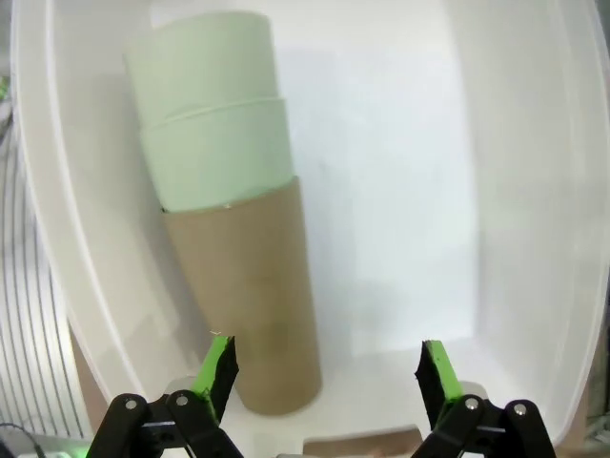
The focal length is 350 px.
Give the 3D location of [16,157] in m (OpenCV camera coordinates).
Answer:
(-0.531, -0.150, 0.450)

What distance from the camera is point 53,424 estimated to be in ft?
1.305

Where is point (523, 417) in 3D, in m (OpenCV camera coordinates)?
(0.064, 0.052, 0.075)

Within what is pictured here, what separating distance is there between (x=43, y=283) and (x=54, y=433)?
25.9 centimetres

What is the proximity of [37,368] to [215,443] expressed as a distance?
0.560 meters

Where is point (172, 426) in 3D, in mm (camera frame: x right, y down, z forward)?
(-39, 54, 84)

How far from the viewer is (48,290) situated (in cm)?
42.7

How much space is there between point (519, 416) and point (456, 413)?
0.066ft

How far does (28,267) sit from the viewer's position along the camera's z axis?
0.430 meters

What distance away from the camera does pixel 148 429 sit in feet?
0.265

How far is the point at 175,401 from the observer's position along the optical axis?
0.090m

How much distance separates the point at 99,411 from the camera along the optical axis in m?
0.281

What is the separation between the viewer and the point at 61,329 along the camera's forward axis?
421 millimetres

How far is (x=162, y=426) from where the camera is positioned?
0.083 metres

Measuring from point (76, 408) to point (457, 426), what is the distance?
56.3cm

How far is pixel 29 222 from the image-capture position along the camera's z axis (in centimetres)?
43.8
